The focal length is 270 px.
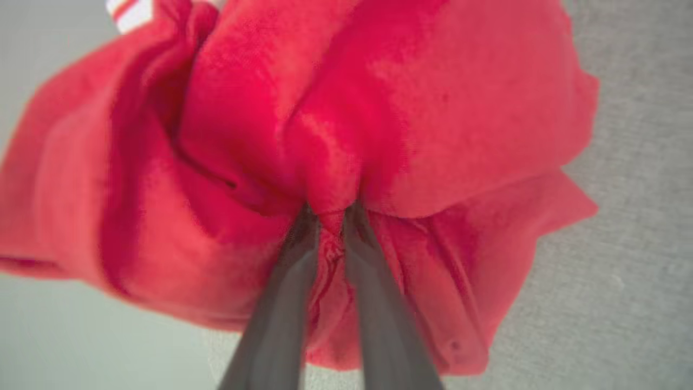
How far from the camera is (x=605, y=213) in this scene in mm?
98

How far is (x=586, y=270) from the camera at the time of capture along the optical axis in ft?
0.339

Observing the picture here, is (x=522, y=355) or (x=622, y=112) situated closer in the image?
(x=622, y=112)

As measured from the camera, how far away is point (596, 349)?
0.108 metres

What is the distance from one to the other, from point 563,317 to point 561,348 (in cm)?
1.6

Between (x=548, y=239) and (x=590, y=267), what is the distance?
19 millimetres

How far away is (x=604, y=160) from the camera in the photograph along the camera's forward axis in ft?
0.311

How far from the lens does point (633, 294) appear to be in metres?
0.099

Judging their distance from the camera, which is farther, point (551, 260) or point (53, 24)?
point (53, 24)

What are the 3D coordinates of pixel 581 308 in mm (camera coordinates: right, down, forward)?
(100, 51, 107)

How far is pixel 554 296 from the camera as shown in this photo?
109 millimetres

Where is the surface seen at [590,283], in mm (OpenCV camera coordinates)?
(101, 39, 104)

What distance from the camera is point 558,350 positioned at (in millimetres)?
113

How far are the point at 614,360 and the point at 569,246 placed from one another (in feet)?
0.186

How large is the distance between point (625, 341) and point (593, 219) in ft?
0.184

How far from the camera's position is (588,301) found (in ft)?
0.345

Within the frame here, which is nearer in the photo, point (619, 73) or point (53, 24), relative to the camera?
point (619, 73)
